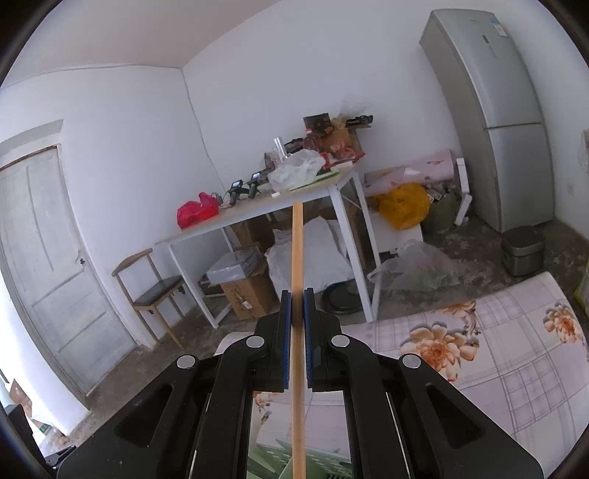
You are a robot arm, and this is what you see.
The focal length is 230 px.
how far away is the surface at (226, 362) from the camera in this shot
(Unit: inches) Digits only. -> 2.7
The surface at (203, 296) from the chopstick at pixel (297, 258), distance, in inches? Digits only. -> 80.6
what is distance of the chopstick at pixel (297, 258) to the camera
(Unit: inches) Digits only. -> 5.4
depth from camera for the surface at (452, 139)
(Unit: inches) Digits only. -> 56.7
